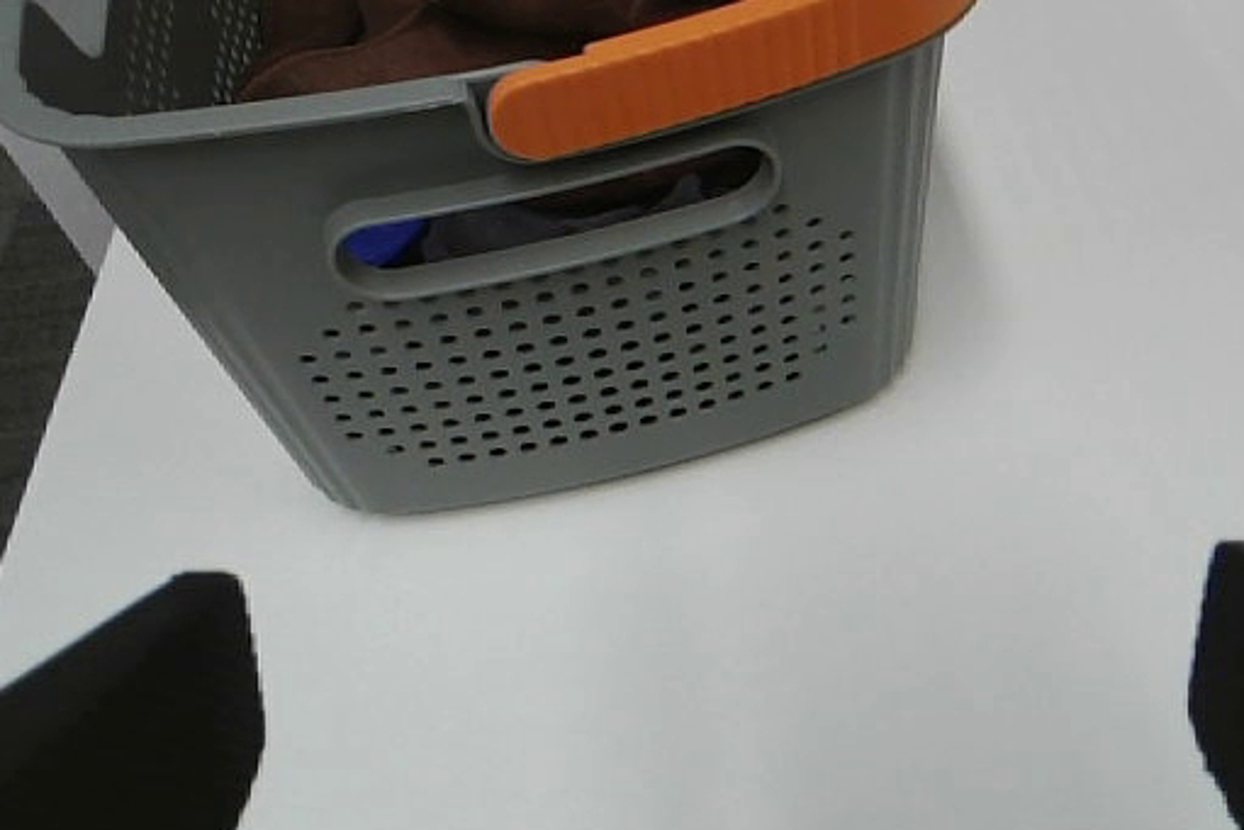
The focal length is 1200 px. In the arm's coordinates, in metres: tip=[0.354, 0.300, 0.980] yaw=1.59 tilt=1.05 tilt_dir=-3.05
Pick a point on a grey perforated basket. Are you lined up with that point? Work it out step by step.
Grey perforated basket: at (712, 324)
Spot straight below the gripper: below the image
Offset right in the image ≈ -0.017 m
Offset up in the image ≈ 0.184 m
Image right, in the arm's axes = (cos(yaw), sin(yaw)) = (cos(1.59), sin(1.59)) = (-0.019, 1.000)
Image up, in the arm's axes = (-sin(yaw), cos(yaw)) = (-1.000, -0.019)
Move = offset right × image right + offset up × image up = -0.017 × (-0.019, 1.000) + 0.184 × (-1.000, -0.019) = (-0.184, -0.020) m
Goal = tip + move = (0.354, 0.300) + (-0.184, -0.020) = (0.170, 0.280) m
Length of the move = √((-0.184)² + (-0.020)²) = 0.185 m
Lined up (within 0.02 m)? 0.185 ≥ 0.02, so no
